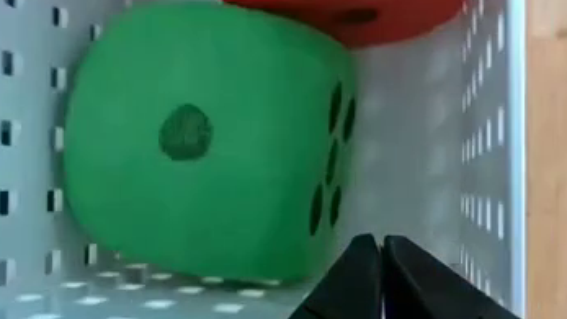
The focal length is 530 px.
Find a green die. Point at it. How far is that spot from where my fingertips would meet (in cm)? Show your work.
Where the fingertips would meet: pixel (388, 268), depth ≈ 10.9 cm
Green die: pixel (213, 113), depth ≈ 16.4 cm
Ahead = object depth - fingertip depth = 16.4 - 10.9 = 5.5 cm
Right of the fingertips ≈ -4.9 cm
Down from the fingertips ≈ -3.8 cm
Total distance = √(ahead² + right² + down²) = √(5.5² + (-4.9)² + (-3.8)²) = 8.3 cm
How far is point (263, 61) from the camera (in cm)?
16.5
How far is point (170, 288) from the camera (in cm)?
18.9
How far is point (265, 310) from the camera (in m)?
0.17
